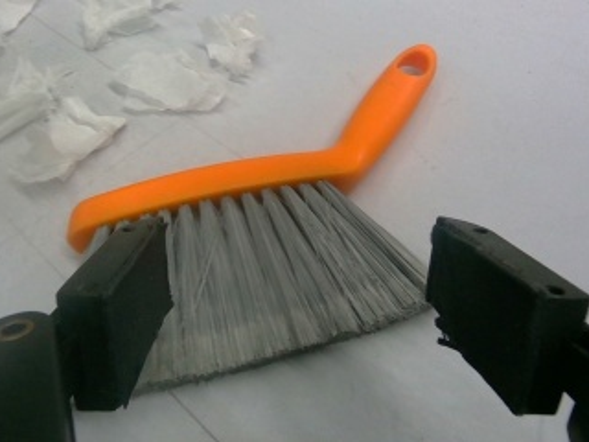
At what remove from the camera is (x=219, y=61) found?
0.707 feet

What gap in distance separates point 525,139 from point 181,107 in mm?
173

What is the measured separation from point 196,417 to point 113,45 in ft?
0.684

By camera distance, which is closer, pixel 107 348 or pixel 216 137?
pixel 107 348

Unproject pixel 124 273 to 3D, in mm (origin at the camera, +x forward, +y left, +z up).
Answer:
(71, 31, -10)

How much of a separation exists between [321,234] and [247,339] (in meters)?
0.047

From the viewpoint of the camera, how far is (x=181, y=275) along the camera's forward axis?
0.133 metres

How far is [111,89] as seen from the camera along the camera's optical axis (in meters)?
0.206

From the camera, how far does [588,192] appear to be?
193 millimetres

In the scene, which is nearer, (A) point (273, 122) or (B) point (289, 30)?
(A) point (273, 122)

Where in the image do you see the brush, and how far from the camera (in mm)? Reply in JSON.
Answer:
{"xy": [269, 174], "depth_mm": 162}

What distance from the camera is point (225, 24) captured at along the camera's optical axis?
234mm

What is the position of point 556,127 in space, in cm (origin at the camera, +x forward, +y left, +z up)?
(21.5, -13.4, 4.8)

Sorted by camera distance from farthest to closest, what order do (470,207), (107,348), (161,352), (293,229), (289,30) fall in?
(289,30) > (470,207) > (293,229) > (161,352) > (107,348)

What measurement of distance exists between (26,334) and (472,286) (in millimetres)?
83

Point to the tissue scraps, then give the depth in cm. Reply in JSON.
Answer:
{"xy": [57, 118], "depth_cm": 18.4}

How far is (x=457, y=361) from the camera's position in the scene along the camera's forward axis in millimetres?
142

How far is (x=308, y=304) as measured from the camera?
5.44 inches

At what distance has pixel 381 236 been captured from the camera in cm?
15.2
